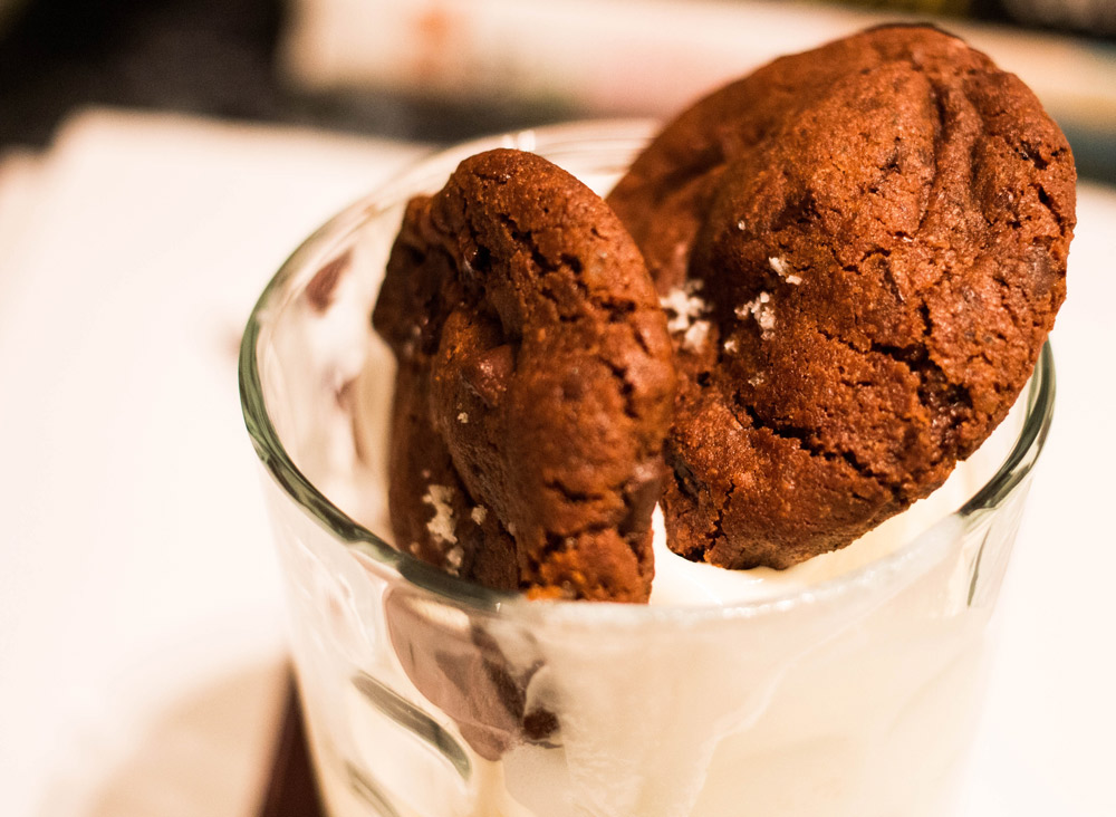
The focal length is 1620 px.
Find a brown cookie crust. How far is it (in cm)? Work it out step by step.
Position in the image: (846, 281)
Edge pixels: (734, 567), (944, 36)
Apparent span = √((944 − 734)² + (567 − 36)²) = 571 px
Physical span ≈ 5.8 cm
Depth = focal length × physical span ÷ apparent span = 1620 × 5.8 ÷ 571 = 16.5 cm
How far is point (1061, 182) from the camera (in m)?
0.16
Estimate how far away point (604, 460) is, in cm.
14.4
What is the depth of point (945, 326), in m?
0.16
